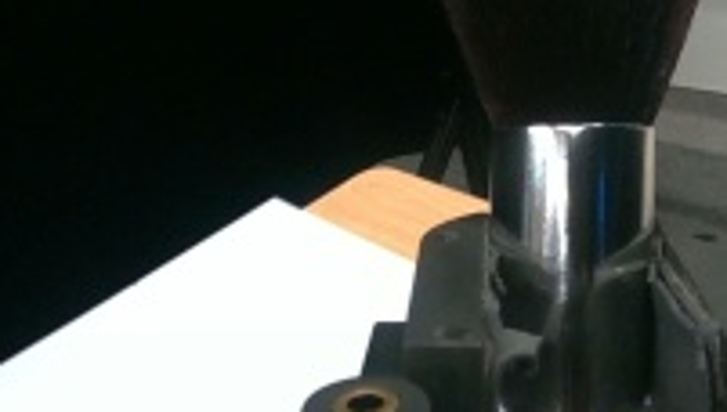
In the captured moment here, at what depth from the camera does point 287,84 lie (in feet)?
4.117

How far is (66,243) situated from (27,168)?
4.29 inches

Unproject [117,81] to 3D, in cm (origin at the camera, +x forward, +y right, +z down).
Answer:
(107.2, -30.4, -15.6)

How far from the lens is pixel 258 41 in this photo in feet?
3.955

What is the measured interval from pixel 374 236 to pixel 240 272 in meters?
0.099

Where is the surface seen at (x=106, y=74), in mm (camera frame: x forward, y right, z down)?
(1061, -314, -164)

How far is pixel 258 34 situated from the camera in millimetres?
1204

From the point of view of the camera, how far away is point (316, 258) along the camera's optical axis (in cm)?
54.7

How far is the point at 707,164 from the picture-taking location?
1608mm

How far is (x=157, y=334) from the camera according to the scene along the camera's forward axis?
1.711 feet

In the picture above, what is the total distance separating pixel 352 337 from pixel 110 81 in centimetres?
71.3

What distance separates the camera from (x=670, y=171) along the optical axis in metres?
1.623

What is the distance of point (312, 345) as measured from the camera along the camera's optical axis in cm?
46.8

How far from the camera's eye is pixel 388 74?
1.395 meters

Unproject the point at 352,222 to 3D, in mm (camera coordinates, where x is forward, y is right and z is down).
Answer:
(613, -6, 13)

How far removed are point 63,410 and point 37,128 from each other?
0.612m
